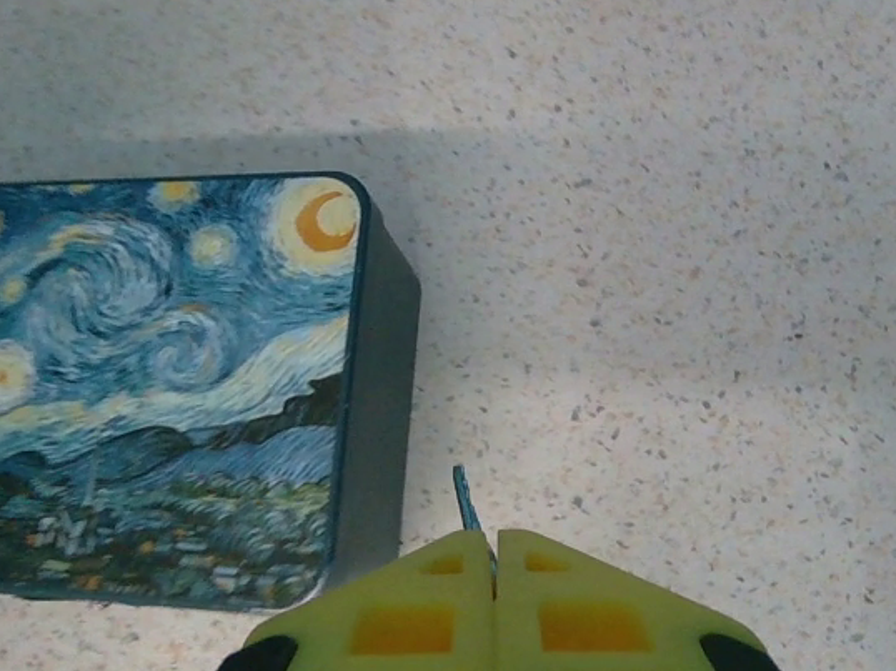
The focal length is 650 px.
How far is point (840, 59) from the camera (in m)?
0.27
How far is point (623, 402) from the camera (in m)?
0.24
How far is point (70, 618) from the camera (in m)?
0.25
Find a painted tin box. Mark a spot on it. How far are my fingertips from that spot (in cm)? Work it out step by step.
Where the fingertips would meet: pixel (495, 566), depth ≈ 9.3 cm
Painted tin box: pixel (185, 352), depth ≈ 19.2 cm
Ahead = object depth - fingertip depth = 19.2 - 9.3 = 9.9 cm
Right of the fingertips ≈ -9.0 cm
Down from the fingertips ≈ -2.6 cm
Distance = √(ahead² + right² + down²) = √(9.9² + (-9.0)² + (-2.6)²) = 13.6 cm
